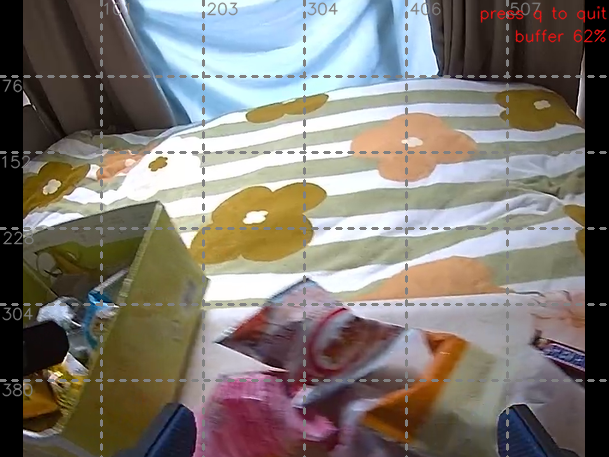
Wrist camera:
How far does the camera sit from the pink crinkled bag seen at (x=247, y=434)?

9.1 inches

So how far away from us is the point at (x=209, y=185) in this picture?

38.4 inches

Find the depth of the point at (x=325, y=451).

10.3 inches

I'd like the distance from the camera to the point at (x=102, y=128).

60.9 inches

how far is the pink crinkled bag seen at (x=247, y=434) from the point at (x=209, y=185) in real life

31.8 inches

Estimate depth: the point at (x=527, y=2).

36.9 inches

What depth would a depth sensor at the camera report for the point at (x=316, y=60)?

55.2 inches

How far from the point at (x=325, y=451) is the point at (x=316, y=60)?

55.1 inches

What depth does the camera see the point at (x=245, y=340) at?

11.7 inches

